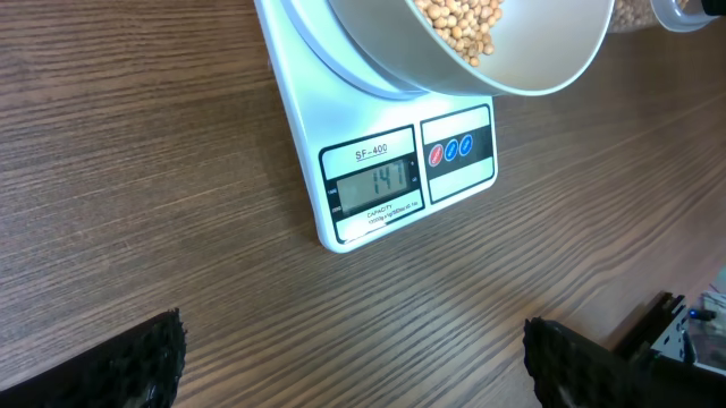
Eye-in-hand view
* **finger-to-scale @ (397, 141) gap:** 144 mm
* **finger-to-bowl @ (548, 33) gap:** 195 mm
